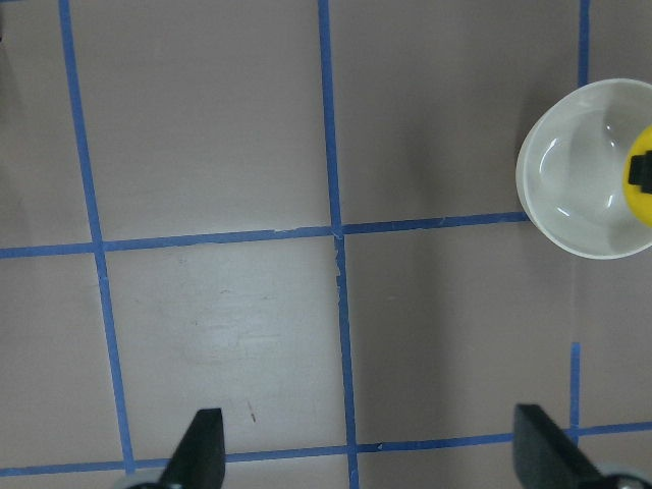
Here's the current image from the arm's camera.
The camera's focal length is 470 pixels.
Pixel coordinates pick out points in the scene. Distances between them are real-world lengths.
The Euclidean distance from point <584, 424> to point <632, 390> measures 2.4 inches.
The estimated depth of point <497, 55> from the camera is 17.6 inches.
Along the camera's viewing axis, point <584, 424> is 20.1 inches out.
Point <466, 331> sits 19.3 inches from the camera.
